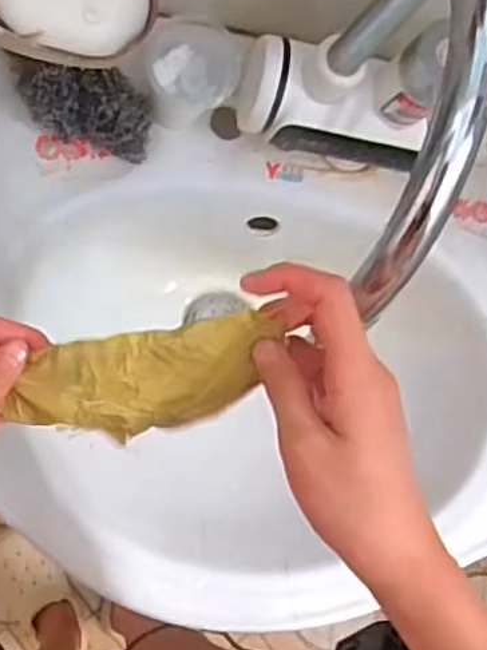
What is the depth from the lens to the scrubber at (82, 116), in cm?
54.2
